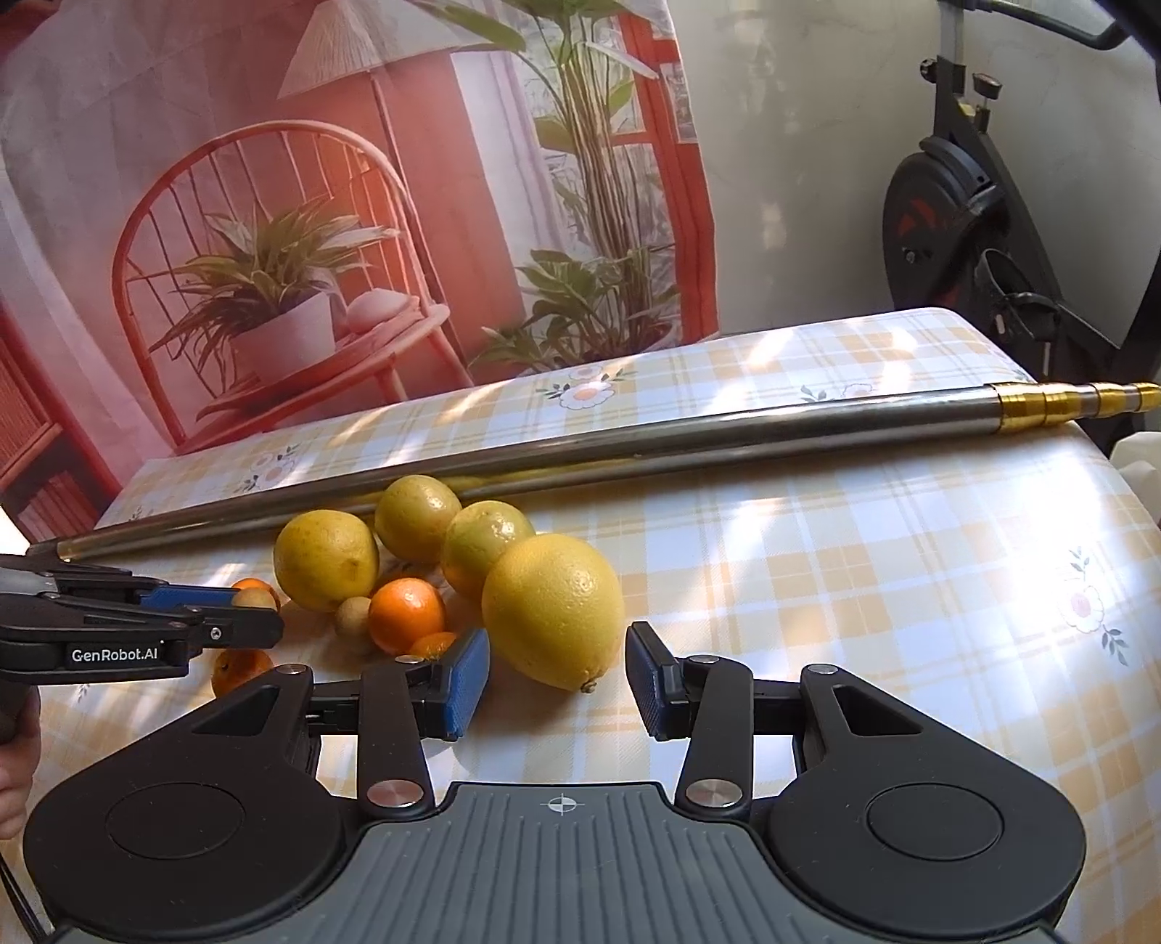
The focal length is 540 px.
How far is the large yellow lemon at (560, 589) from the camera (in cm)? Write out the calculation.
Physical size ~ 5.7 cm
Opposite edges: (533, 680), (576, 538)
Size in the image = sqrt((576 - 533)**2 + (680 - 538)**2) = 148 px
Depth = focal length * physical size / size in the image = 540 * 5.7 / 148 = 20.8 cm
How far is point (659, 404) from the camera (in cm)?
35.0
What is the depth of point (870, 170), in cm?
96.6
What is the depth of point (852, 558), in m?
0.223
